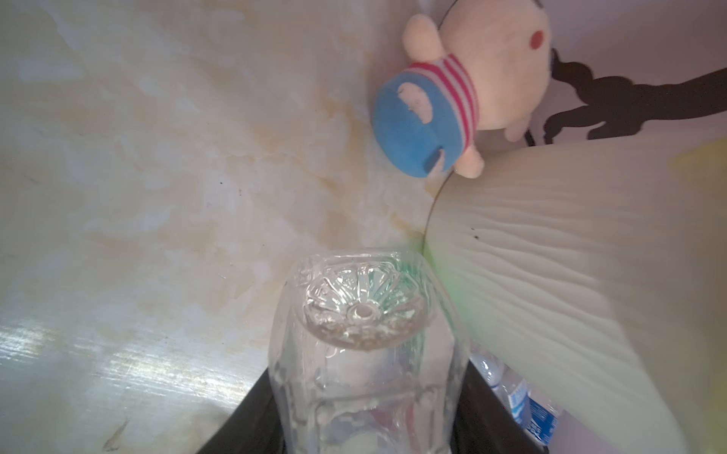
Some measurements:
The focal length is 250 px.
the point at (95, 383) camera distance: 161 mm
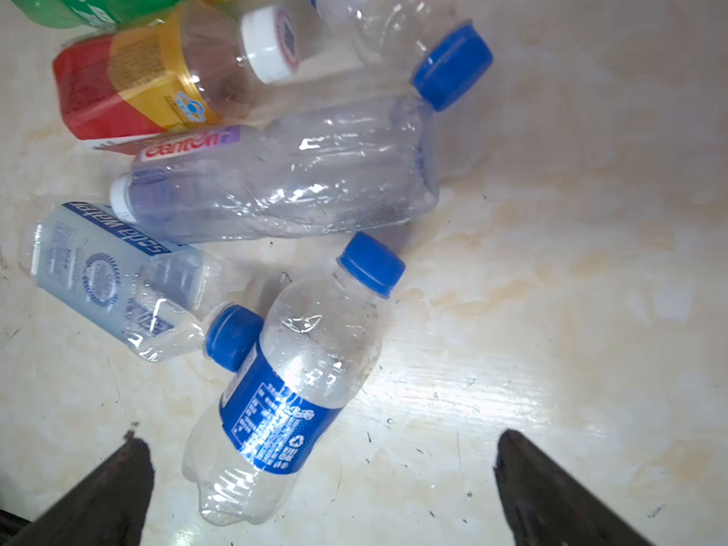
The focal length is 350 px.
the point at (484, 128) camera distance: 178 mm
